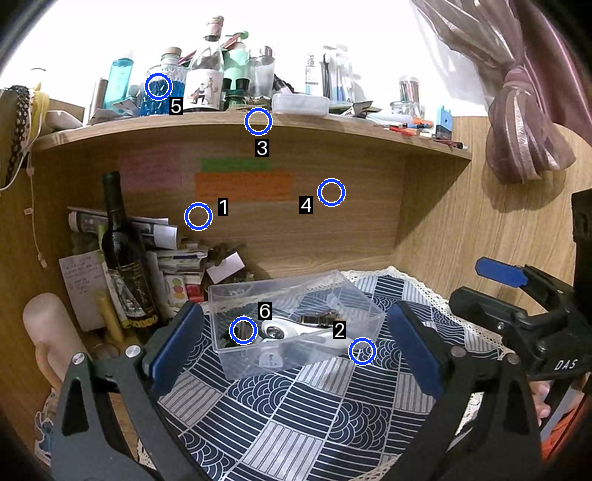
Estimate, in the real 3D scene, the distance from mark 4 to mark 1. 29.8 centimeters
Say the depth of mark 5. 19.7 centimeters
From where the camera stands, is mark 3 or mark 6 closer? mark 3
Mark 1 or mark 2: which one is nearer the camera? mark 2
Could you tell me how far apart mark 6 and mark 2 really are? 20.3 centimeters
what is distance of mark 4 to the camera 51.2 centimeters
